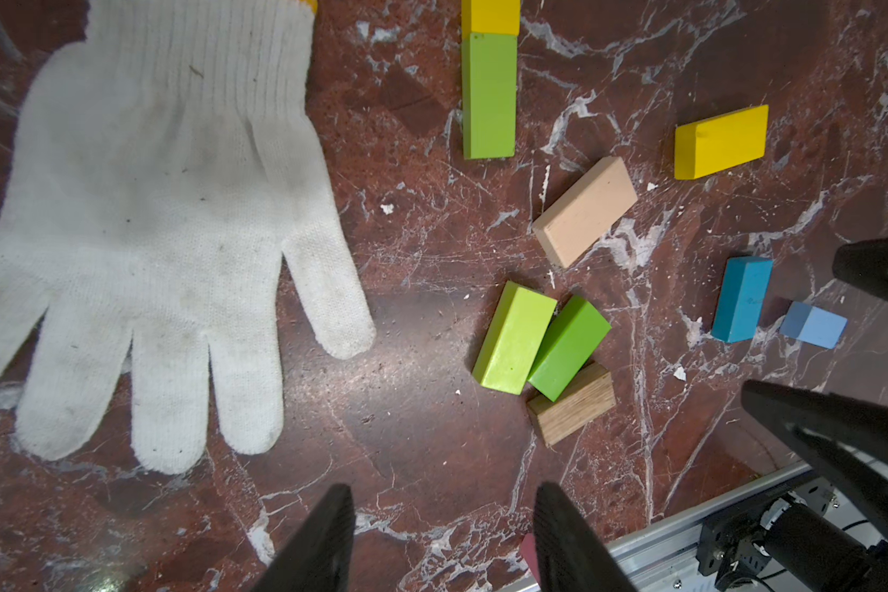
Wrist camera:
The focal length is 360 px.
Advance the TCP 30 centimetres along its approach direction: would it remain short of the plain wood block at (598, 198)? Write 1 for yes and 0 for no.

0

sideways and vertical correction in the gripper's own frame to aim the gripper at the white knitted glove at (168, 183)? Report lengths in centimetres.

left: 11.2 centimetres, then up: 6.0 centimetres

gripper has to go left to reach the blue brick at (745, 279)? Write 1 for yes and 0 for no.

0

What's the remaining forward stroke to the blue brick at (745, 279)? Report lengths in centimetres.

18.1 centimetres

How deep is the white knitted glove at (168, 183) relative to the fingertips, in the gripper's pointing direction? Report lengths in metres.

0.089 metres

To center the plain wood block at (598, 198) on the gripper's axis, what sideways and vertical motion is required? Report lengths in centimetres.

right: 8.8 centimetres, then up: 4.2 centimetres

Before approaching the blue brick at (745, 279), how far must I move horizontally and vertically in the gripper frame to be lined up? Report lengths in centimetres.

right: 22.3 centimetres, then down: 2.1 centimetres

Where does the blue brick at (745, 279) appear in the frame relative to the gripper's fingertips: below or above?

above

